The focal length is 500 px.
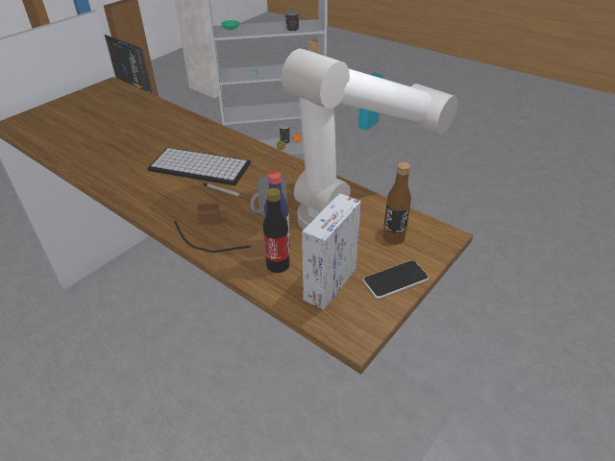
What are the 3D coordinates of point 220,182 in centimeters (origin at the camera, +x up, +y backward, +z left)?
(14.7, -156.1, 26.9)

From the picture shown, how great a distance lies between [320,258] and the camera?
107.7cm

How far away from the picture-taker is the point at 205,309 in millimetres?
2327

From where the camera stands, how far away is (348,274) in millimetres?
1240

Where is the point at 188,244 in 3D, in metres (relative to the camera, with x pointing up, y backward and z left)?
(-0.037, -1.348, 0.317)

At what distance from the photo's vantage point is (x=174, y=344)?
218.2cm

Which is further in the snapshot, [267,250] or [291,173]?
[291,173]

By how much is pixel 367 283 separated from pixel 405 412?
3.064ft

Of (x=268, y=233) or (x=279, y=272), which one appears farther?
(x=279, y=272)

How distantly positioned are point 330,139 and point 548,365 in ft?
4.940

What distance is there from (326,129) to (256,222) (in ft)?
1.226

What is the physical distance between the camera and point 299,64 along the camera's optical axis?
1.089m

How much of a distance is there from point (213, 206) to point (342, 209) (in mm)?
447

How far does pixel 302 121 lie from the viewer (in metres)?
1.187

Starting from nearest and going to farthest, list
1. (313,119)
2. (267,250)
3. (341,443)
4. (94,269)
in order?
(313,119)
(267,250)
(341,443)
(94,269)

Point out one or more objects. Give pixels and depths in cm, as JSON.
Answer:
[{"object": "box", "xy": [330, 250], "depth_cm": 107.8}, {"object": "bottle", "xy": [398, 207], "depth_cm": 126.5}, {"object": "keyboard", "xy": [200, 166], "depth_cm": 160.6}]

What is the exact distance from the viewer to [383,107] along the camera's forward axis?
1222mm

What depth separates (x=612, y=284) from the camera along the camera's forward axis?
2427mm
